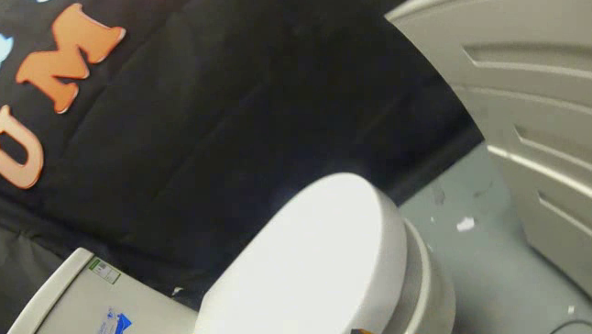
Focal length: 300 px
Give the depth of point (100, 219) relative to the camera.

about 105.8cm

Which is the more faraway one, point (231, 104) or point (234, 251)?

point (234, 251)

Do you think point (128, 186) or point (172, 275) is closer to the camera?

point (128, 186)

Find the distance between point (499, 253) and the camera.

about 56.8cm

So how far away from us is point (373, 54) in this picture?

about 96.1cm

